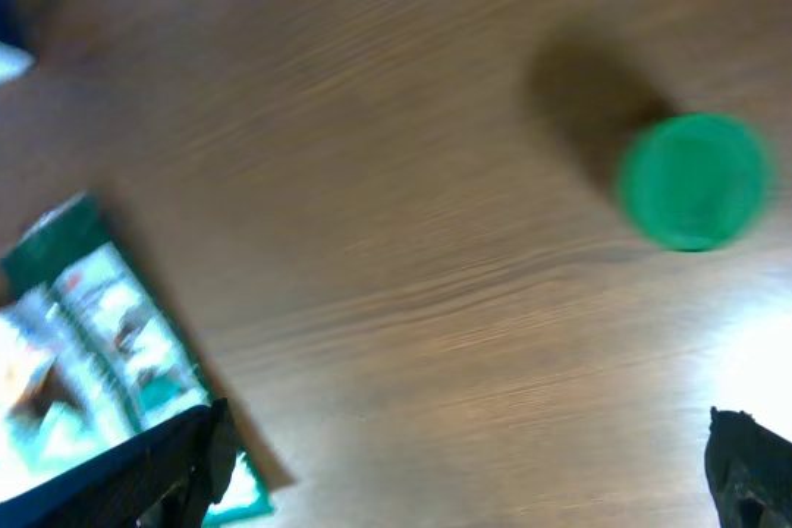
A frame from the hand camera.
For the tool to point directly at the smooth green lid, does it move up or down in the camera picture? up
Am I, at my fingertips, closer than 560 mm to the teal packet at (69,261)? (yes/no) yes
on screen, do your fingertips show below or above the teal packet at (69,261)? below
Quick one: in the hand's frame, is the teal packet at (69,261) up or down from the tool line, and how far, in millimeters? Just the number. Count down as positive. +86
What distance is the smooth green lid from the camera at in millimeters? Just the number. 221
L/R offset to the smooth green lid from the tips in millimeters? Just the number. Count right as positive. +110
